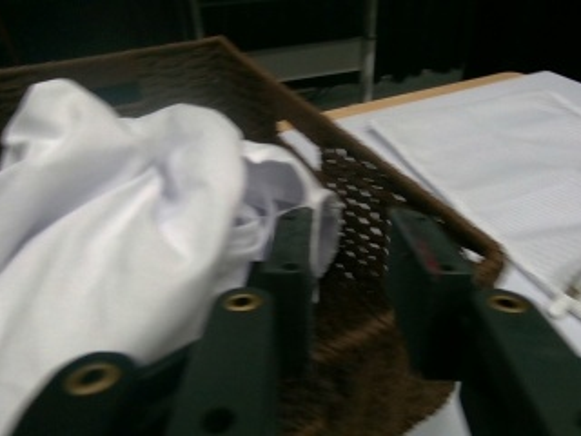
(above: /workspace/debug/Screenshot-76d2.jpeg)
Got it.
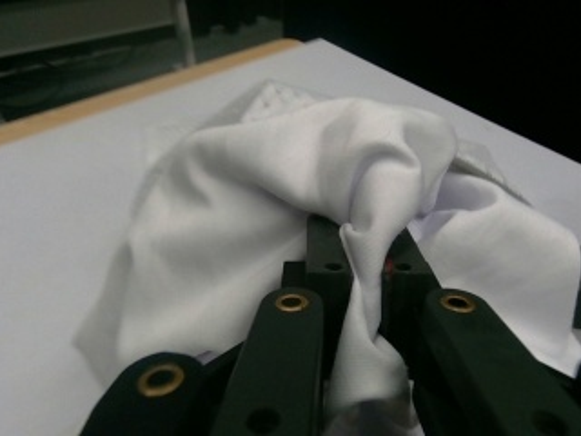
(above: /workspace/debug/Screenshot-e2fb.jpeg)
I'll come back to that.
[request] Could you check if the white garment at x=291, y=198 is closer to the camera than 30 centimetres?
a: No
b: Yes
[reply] b: Yes
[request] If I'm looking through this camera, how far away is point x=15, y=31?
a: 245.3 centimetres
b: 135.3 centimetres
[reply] b: 135.3 centimetres
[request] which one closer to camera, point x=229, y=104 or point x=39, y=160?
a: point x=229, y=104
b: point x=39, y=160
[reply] b: point x=39, y=160
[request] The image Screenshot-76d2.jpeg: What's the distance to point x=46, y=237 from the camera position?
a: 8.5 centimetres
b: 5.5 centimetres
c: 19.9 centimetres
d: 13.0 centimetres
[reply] c: 19.9 centimetres
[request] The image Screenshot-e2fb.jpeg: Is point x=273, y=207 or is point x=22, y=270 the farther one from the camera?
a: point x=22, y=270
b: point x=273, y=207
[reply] a: point x=22, y=270
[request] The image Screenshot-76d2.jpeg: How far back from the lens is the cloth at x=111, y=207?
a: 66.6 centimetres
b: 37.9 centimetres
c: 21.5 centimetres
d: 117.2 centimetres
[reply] c: 21.5 centimetres
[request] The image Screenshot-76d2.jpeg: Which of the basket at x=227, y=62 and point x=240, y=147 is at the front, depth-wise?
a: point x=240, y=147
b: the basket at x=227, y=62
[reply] a: point x=240, y=147
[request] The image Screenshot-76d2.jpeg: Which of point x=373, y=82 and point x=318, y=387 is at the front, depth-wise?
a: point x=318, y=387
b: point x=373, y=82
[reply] a: point x=318, y=387
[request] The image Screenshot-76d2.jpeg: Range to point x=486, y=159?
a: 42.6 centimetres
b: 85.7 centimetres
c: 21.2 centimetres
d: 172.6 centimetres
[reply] a: 42.6 centimetres
